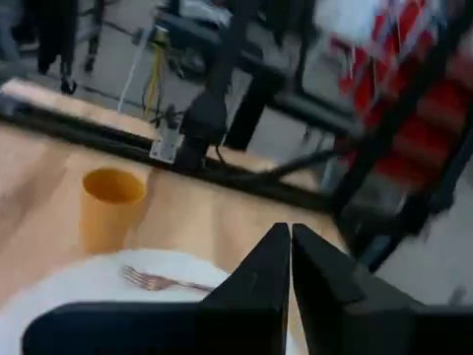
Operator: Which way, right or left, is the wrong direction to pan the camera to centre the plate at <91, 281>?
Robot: Right.
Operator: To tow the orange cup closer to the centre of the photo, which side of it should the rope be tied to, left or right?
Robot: Right.
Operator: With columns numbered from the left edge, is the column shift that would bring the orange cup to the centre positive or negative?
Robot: Positive.
